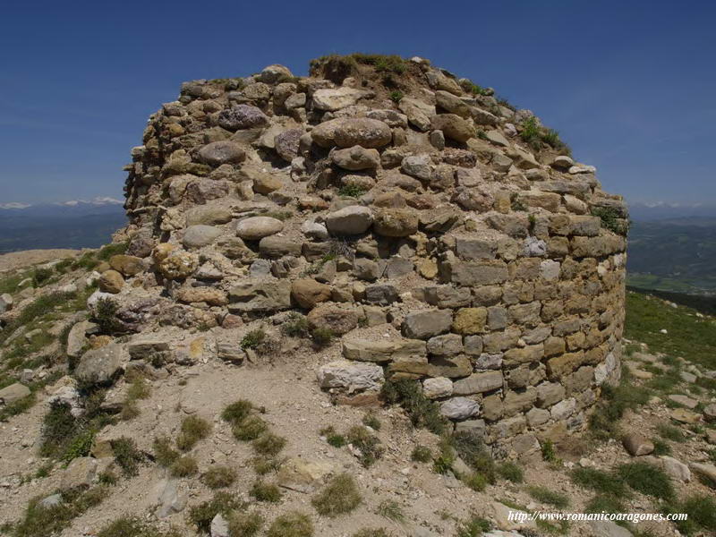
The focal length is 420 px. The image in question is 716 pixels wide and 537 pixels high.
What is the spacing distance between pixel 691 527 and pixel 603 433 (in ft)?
6.99

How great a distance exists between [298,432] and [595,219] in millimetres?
6665

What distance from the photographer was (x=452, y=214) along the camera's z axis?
7.42m

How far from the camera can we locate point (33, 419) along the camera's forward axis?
6.69m

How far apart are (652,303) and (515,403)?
18339mm

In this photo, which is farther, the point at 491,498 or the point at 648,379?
the point at 648,379

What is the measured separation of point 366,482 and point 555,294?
4652 mm

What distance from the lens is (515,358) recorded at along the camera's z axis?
23.4 ft

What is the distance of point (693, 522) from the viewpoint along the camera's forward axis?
6.01m

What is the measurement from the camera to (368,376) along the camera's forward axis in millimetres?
6488

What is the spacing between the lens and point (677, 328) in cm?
1722

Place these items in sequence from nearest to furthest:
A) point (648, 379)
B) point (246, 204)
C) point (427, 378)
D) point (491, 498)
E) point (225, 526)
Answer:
1. point (225, 526)
2. point (491, 498)
3. point (427, 378)
4. point (246, 204)
5. point (648, 379)

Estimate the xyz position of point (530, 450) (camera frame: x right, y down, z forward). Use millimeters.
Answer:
(3006, 3178, 7359)

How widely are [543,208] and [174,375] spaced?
7.09 meters

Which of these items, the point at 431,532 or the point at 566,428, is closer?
the point at 431,532

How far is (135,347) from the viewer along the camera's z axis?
675 centimetres

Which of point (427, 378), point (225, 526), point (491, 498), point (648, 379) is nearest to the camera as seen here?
point (225, 526)

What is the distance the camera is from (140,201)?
1355 centimetres

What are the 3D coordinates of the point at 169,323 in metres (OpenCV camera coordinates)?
(-3.29, 0.96, 7.36)

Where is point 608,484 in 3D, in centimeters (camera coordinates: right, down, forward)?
(394, 341, 665)

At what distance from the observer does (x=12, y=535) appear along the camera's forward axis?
15.0 feet

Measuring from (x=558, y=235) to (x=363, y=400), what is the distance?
15.0ft
